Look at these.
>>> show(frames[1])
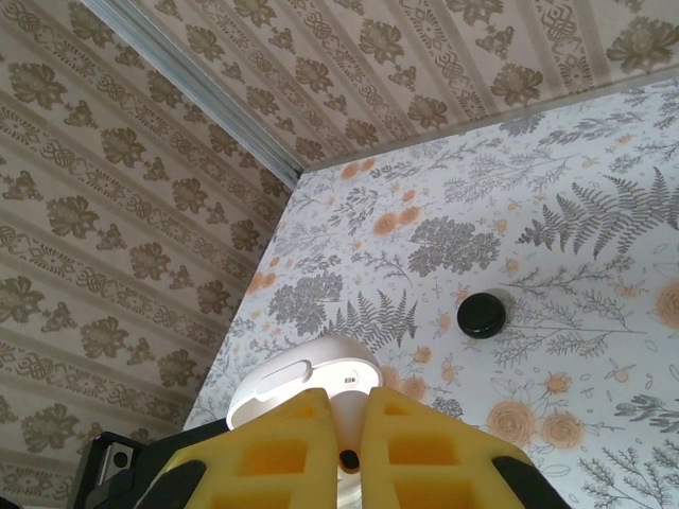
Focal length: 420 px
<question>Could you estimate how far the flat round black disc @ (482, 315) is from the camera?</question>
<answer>Estimated at 16.4 in.</answer>
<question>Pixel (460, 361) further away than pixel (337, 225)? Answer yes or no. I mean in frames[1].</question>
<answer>no</answer>
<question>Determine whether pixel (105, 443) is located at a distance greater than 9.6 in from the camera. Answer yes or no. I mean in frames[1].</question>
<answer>no</answer>
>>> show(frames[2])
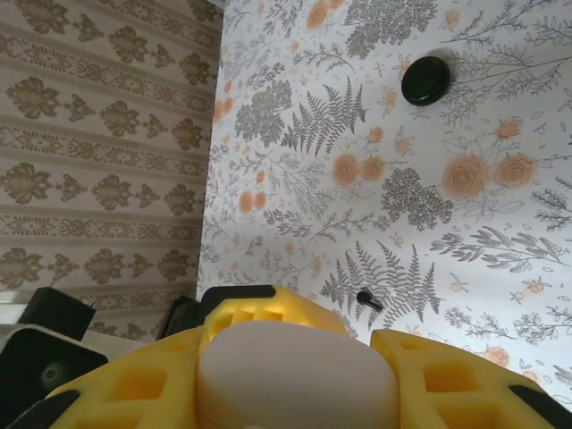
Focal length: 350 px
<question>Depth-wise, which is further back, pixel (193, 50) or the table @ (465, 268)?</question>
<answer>It's pixel (193, 50).</answer>
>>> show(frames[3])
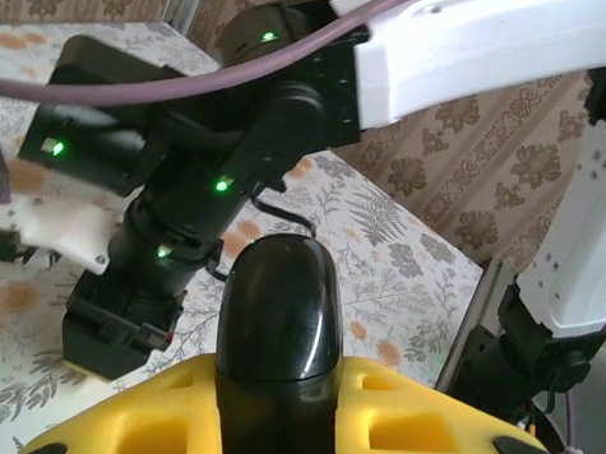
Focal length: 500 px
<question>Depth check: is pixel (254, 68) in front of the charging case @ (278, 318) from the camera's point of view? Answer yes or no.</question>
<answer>no</answer>
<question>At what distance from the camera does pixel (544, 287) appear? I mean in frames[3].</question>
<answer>I'd say 17.8 in.</answer>
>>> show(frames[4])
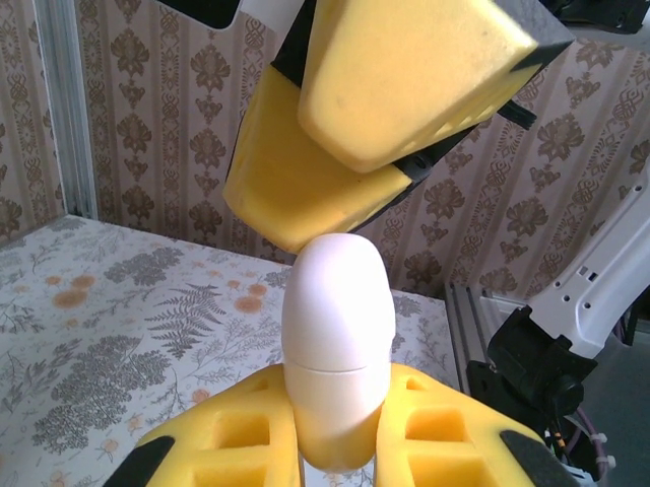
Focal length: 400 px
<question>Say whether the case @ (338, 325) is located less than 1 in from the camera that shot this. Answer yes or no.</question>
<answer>no</answer>
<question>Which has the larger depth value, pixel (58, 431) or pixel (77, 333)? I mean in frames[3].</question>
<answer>Probably pixel (77, 333).</answer>
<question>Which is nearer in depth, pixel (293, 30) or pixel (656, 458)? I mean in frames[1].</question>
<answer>Pixel (656, 458), I think.</answer>
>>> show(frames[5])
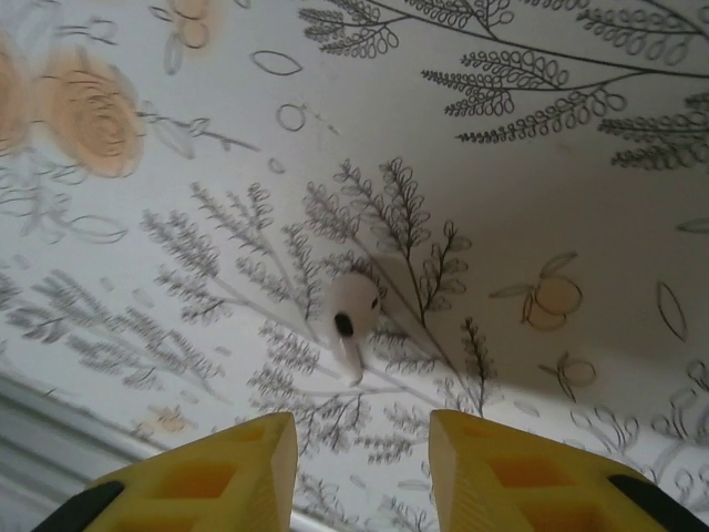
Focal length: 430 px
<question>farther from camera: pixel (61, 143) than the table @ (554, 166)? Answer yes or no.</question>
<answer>yes</answer>
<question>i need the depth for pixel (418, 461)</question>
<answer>4.9 in, roughly.</answer>
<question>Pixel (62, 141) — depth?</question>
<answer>I'd estimate 4.5 in.</answer>
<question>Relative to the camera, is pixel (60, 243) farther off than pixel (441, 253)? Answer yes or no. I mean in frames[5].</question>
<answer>yes</answer>
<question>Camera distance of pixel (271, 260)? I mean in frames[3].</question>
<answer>That's 3.2 in.</answer>
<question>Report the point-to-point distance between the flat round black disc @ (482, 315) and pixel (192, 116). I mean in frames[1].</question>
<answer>They're about 25.2 in apart.</answer>
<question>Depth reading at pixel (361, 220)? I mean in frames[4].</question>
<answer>Approximately 4.3 in.</answer>
